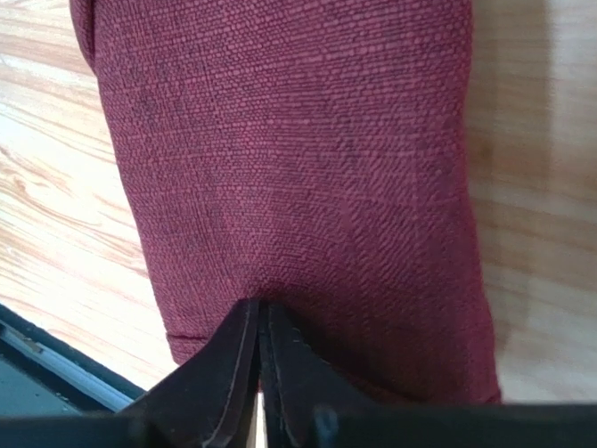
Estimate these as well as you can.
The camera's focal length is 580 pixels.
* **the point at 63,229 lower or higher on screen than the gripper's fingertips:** higher
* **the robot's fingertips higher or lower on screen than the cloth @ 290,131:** lower
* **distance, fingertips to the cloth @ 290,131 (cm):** 5.5
